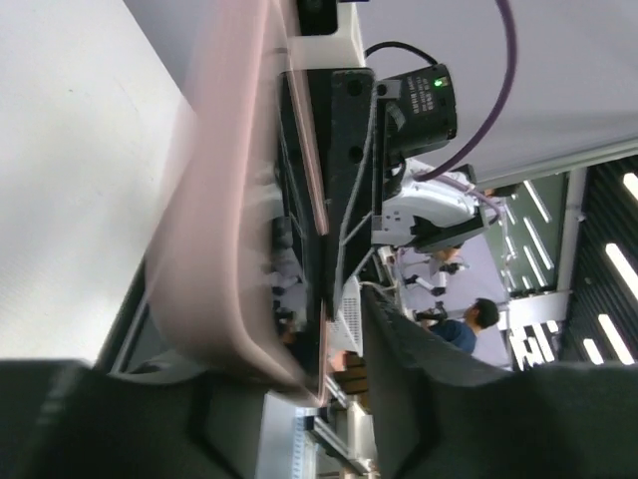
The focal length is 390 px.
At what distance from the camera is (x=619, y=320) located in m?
4.110

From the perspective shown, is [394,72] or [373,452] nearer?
[394,72]

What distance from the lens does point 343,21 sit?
202 mm

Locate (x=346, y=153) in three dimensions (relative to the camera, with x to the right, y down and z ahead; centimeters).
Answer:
(1.3, -4.6, 19.7)

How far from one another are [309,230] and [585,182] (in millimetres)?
4612

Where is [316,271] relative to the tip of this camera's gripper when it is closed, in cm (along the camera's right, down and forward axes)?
(0.0, -0.5, 3.3)

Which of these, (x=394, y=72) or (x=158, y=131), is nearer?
(x=158, y=131)

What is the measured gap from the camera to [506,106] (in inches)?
28.92

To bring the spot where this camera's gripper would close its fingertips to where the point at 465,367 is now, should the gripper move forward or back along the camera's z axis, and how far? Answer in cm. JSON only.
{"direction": "back", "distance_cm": 7.8}

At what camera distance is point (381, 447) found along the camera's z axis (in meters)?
0.093

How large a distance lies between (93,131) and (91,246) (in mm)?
143

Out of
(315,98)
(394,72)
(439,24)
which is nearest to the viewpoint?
(315,98)

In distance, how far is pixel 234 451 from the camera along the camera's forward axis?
0.264ft

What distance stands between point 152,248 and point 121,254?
5.7 cm

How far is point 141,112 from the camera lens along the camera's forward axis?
0.551 m

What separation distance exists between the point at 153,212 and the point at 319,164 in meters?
0.397

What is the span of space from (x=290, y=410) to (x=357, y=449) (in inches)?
13.45

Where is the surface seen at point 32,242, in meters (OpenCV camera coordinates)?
(-0.266, -0.002, 0.356)

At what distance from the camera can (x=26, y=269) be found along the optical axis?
345 mm

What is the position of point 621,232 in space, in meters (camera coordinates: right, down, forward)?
(2.839, -0.128, 3.655)

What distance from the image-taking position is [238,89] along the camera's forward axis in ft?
0.229

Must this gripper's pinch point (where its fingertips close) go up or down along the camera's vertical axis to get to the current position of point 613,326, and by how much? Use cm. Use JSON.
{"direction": "down", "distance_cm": 87.3}

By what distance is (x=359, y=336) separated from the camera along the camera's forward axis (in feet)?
3.435

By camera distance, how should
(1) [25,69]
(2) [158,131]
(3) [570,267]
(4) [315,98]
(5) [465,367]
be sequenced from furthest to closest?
(3) [570,267]
(2) [158,131]
(1) [25,69]
(4) [315,98]
(5) [465,367]

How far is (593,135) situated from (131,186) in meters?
0.851

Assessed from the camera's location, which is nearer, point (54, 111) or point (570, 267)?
point (54, 111)

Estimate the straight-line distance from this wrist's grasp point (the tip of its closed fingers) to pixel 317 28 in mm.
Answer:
144
